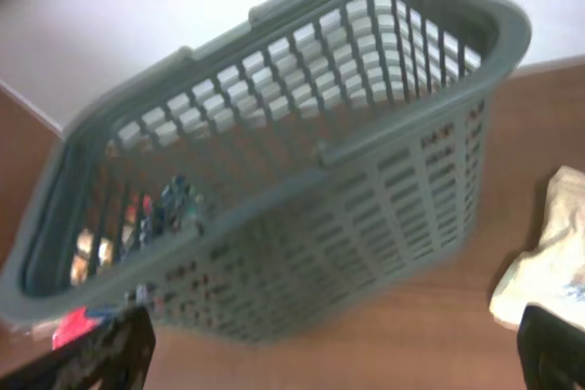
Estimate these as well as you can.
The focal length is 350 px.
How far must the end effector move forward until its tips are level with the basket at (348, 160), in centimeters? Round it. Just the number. 14
